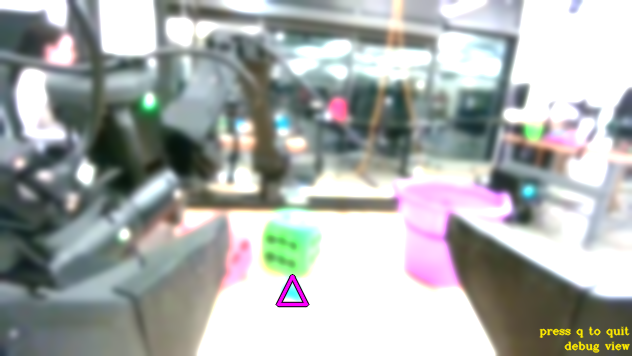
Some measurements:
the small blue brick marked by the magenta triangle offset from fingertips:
38mm left, 216mm down, 224mm forward.
